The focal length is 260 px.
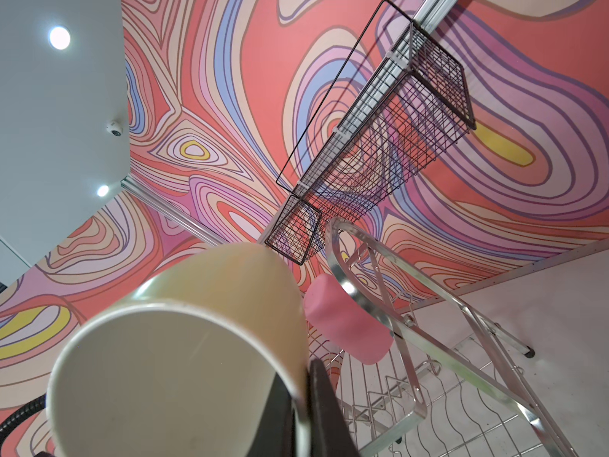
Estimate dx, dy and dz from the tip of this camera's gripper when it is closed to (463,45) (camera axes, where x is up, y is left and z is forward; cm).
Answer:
(28.8, -22.4, 26.6)

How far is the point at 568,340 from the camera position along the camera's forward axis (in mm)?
407

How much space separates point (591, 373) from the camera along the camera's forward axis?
366 mm

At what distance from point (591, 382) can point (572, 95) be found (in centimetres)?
36.5

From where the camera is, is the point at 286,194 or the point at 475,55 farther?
the point at 286,194

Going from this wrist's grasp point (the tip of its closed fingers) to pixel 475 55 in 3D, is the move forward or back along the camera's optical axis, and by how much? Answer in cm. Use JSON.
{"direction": "forward", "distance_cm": 26.9}

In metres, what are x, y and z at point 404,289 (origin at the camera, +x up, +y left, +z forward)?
(-0.166, -0.288, 0.749)

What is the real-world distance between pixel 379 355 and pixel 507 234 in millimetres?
398

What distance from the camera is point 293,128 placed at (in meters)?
0.54

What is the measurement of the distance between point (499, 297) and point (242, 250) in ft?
2.02

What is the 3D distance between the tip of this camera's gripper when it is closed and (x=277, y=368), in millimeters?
27

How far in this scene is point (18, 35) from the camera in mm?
1062

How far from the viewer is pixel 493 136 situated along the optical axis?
42.1 cm

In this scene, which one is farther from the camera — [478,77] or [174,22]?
[174,22]

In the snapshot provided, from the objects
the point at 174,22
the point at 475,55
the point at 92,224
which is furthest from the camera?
the point at 92,224

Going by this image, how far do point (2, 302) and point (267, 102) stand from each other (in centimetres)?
78.8

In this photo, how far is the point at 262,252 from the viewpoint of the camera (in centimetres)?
12.1

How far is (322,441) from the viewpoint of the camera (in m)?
0.06

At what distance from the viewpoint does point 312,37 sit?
42.0cm

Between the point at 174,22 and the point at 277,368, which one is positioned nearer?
the point at 277,368

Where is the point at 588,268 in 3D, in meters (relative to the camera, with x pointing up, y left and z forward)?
(-0.062, -0.466, 0.435)

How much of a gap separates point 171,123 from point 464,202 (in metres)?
0.71

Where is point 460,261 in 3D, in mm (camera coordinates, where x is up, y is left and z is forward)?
(-74, -364, 610)

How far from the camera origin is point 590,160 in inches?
15.45

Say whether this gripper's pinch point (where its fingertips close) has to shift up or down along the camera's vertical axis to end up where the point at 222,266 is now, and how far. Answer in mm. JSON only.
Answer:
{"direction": "up", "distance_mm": 37}

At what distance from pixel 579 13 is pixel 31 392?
114.5 cm

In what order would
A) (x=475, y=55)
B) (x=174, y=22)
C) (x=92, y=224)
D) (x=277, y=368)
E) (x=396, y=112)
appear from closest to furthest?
(x=277, y=368)
(x=475, y=55)
(x=396, y=112)
(x=174, y=22)
(x=92, y=224)
